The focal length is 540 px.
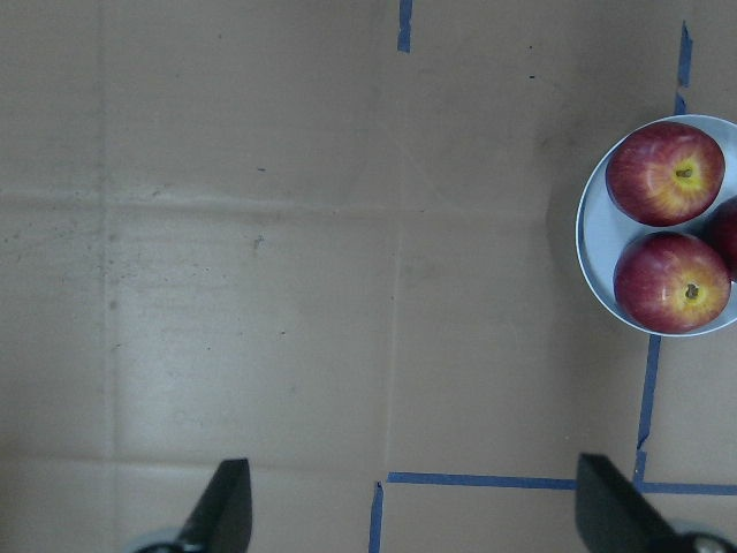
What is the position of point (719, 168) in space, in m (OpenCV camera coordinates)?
(0.255, -0.079, 0.390)

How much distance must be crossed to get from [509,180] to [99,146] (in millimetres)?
346

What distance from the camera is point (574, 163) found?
17.85 inches

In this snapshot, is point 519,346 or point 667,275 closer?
point 667,275

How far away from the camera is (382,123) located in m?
0.45

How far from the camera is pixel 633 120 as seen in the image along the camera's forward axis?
1.476ft

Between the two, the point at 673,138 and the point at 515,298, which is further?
the point at 515,298

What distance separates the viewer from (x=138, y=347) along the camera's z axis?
0.47m

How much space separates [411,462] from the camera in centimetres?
48.2

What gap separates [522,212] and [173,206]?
0.30 metres

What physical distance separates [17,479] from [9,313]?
153mm

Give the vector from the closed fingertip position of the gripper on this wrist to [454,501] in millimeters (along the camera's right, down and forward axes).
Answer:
(64, 147, 327)

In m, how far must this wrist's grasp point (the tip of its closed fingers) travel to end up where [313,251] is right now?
0.32

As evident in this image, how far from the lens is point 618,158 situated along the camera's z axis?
40.9cm

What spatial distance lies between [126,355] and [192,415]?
0.257 feet

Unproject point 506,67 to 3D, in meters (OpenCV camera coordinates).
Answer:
(0.112, -0.174, 0.444)

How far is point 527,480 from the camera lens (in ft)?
1.59

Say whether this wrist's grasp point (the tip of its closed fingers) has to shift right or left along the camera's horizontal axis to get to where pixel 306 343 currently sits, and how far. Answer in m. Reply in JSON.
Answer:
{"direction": "left", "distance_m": 0.068}

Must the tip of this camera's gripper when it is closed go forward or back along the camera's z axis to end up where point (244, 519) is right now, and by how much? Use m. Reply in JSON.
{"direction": "back", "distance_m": 0.021}

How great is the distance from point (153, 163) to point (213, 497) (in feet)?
1.27

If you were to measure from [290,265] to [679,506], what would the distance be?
41.8cm

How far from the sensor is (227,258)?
46.0cm

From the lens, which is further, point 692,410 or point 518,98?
point 692,410

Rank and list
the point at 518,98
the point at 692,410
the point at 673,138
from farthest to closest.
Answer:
the point at 692,410, the point at 518,98, the point at 673,138

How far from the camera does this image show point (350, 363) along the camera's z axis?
1.547 feet

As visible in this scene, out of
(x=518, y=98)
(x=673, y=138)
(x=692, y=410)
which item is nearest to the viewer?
(x=673, y=138)

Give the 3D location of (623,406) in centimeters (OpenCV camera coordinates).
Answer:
(22.6, 11.6, 47.8)
